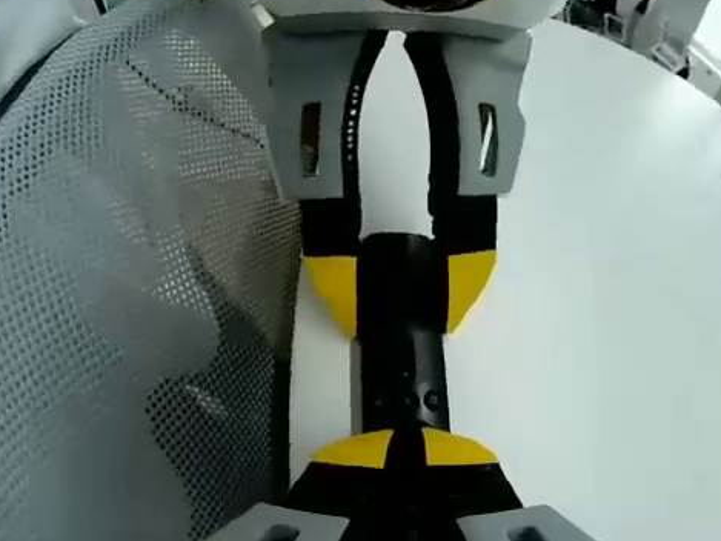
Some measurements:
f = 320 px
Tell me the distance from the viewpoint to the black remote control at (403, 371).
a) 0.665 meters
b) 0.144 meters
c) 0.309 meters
b)
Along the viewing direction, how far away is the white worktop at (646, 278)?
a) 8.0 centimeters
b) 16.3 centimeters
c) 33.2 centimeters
b)
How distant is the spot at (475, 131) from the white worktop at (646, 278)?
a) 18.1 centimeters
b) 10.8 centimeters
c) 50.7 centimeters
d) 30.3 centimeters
a)
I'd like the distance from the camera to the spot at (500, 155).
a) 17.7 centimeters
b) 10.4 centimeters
b)
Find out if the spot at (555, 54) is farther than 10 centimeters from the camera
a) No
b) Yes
b)
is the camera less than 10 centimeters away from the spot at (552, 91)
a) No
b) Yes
a)
